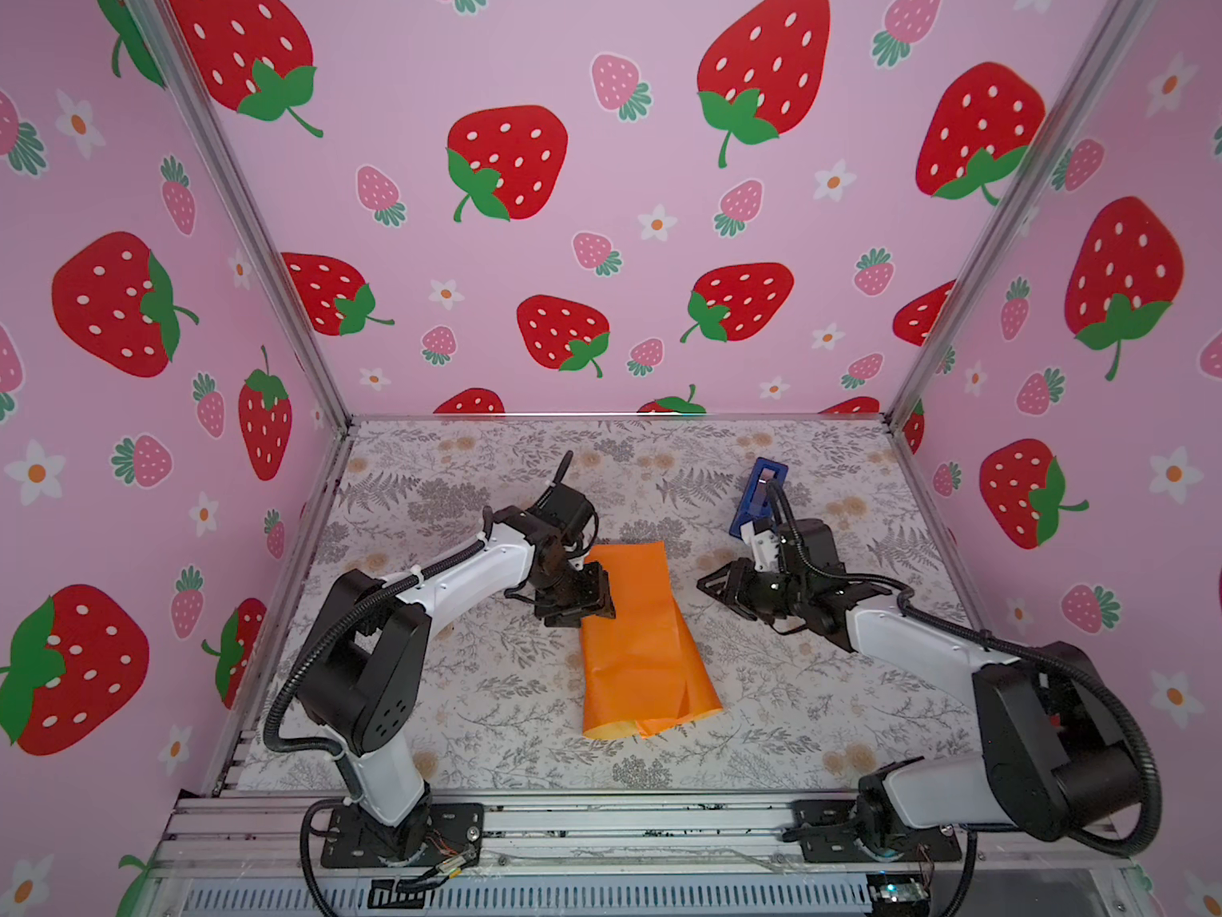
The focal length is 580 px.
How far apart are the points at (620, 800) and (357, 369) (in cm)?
91.7
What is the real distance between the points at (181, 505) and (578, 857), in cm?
72.4
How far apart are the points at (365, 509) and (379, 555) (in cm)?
11.1
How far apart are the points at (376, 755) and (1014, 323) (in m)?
1.09
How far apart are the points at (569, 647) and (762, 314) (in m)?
0.70
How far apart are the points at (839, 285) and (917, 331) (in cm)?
20.1
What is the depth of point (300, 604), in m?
0.97
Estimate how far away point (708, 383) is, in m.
1.22
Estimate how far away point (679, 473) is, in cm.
115.1
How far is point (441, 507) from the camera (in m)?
1.09
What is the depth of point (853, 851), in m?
0.74
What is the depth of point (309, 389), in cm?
117.2
